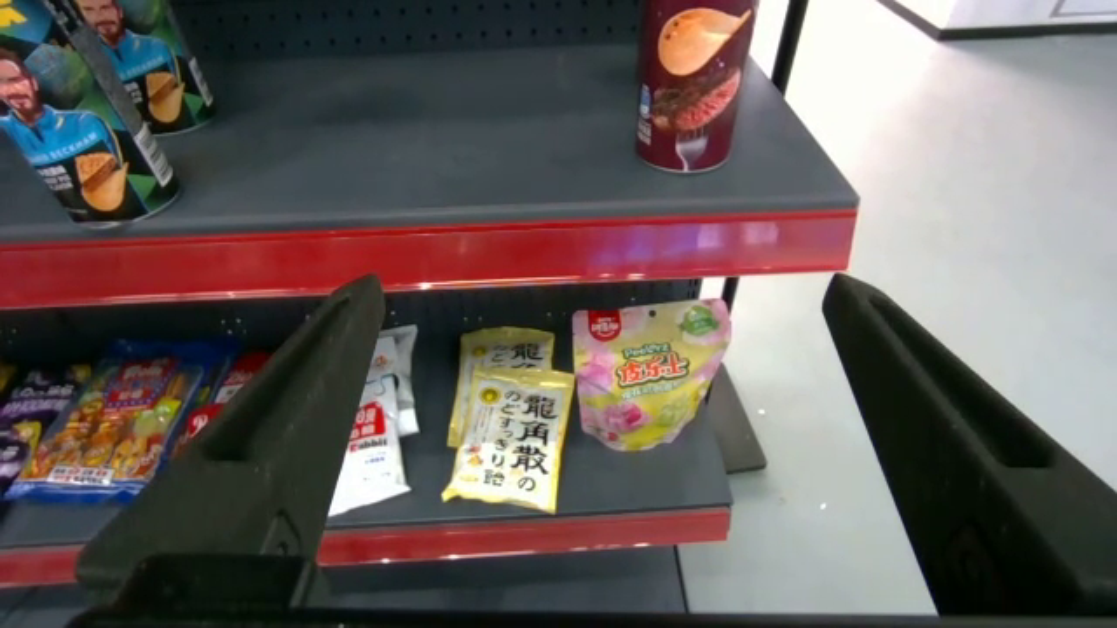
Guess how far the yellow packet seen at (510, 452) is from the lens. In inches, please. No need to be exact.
Approximately 28 inches.
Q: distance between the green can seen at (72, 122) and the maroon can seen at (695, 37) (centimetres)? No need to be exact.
I'd say 35 centimetres.
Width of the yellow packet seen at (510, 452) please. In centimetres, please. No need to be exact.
Maybe 12 centimetres.
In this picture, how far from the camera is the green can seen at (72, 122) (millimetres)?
Approximately 308 millimetres.
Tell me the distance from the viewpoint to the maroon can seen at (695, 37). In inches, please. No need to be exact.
Estimated at 13 inches.
